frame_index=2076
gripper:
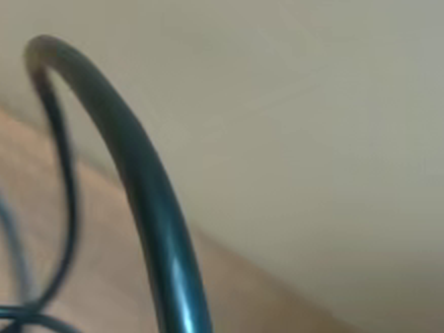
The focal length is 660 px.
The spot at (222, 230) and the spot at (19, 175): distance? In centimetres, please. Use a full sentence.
The actual distance between the spot at (222, 230) and the spot at (19, 175) is close to 23.3 cm.
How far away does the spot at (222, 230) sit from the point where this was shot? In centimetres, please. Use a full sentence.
Seen from the camera, the spot at (222, 230) lies at a depth of 69.6 cm.
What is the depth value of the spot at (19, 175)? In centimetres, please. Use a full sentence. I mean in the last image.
The range from the camera to the spot at (19, 175) is 54.9 cm.
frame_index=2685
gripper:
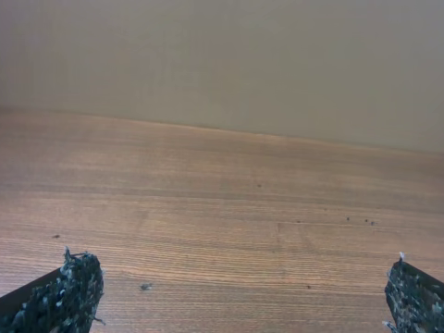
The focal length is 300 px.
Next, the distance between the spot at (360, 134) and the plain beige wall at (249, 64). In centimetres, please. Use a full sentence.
Taking depth into account, the spot at (360, 134) and the plain beige wall at (249, 64) are 28.0 cm apart.
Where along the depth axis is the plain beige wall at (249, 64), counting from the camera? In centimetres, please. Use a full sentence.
Seen from the camera, the plain beige wall at (249, 64) lies at a depth of 56.0 cm.
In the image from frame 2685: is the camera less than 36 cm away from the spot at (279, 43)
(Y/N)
N
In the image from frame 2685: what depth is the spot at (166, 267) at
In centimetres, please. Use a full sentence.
Measured from the camera, the spot at (166, 267) is 30.9 cm away.
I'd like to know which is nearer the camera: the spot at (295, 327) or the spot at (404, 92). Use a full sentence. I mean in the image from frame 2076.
Between the spot at (295, 327) and the spot at (404, 92), the one more in the foreground is the spot at (404, 92).
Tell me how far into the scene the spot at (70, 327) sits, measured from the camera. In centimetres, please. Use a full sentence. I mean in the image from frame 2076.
Along the camera's viewing axis, the spot at (70, 327) is 52.9 cm out.
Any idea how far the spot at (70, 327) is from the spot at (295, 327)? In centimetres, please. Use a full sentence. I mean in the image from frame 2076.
In the real scene, the spot at (70, 327) and the spot at (295, 327) are separated by 31.1 cm, point to point.
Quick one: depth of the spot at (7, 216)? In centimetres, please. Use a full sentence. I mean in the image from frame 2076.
The distance between the lens and the spot at (7, 216) is 52.4 cm.
